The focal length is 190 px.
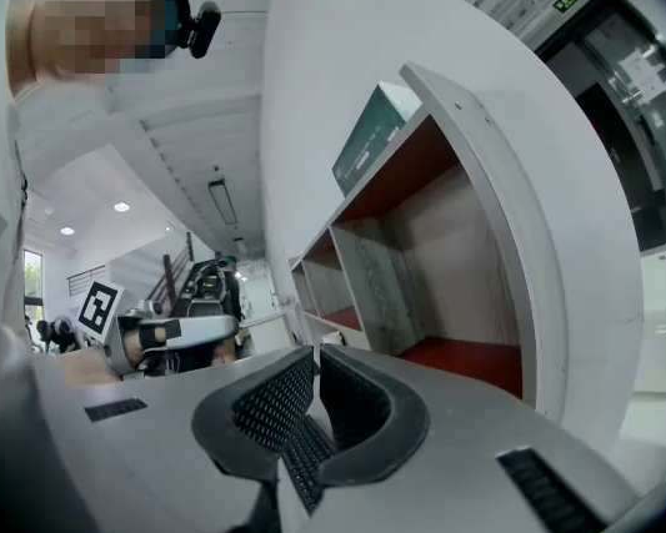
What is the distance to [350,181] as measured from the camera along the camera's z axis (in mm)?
266

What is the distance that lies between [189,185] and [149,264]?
7.454 ft

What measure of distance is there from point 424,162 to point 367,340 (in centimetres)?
29.0

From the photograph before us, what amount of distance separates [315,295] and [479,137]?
1.914 ft

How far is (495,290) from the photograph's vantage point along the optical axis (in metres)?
0.223

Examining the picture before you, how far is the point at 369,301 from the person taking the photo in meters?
0.341

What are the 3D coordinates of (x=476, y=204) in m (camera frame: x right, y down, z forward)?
(0.196, -0.081, 0.215)

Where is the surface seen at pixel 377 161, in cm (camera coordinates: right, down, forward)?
(4.9, -11.2, 18.3)

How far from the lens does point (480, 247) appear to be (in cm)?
23.0

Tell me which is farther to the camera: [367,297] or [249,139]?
[249,139]

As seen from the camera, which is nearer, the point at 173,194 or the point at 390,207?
the point at 390,207

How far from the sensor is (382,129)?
0.576 feet

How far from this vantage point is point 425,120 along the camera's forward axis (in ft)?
0.399

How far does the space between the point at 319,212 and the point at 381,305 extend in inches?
22.08

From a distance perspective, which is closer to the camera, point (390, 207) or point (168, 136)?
point (390, 207)

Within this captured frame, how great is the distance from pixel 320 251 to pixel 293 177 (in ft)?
2.152

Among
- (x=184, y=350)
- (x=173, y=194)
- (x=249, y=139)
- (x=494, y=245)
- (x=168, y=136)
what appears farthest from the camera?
(x=173, y=194)

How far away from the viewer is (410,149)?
0.526 ft

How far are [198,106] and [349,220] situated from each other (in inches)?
76.28

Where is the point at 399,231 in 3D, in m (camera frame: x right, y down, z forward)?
(0.136, -0.070, 0.374)

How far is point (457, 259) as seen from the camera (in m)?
0.269

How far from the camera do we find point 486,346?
0.788 ft

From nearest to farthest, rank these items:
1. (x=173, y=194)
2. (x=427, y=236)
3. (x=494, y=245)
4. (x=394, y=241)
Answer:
(x=494, y=245) → (x=427, y=236) → (x=394, y=241) → (x=173, y=194)
